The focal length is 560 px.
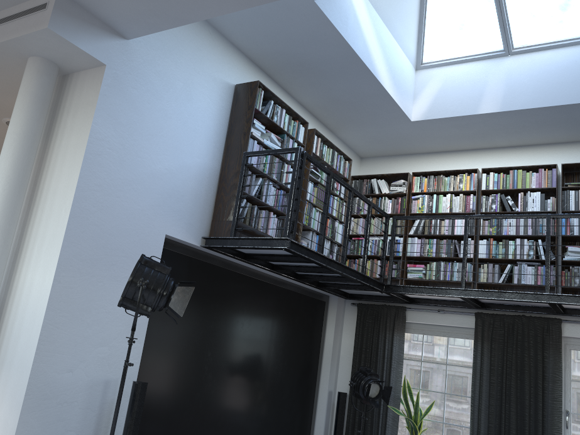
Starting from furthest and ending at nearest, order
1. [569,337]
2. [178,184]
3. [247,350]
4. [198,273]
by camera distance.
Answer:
[569,337], [247,350], [198,273], [178,184]

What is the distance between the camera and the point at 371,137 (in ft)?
24.5

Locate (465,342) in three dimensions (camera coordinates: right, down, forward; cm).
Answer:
(217, 154, 695)

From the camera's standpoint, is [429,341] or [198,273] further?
[429,341]

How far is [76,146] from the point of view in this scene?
417 cm

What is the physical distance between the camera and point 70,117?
4314mm

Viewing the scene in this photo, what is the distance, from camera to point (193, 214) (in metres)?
5.10

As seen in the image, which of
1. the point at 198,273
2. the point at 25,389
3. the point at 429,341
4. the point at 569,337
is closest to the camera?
the point at 25,389

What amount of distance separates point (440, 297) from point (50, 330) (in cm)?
462

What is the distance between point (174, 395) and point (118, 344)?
0.96 meters

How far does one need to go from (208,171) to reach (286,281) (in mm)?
1957

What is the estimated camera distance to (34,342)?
12.4ft

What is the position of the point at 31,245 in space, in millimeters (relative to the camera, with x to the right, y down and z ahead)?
(-1918, 207, 4109)

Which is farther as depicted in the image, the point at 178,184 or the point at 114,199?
the point at 178,184

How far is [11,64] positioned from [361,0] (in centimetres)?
334

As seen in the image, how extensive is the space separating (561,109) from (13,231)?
550 cm

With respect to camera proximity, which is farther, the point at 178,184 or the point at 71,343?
the point at 178,184

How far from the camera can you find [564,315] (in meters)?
6.34

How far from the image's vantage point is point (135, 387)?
4.26 metres

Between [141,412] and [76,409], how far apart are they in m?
0.49

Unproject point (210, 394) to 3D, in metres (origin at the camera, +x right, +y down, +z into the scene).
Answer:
(-0.77, 1.72, 5.47)

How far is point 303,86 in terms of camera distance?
6.32m

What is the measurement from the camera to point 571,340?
635 cm
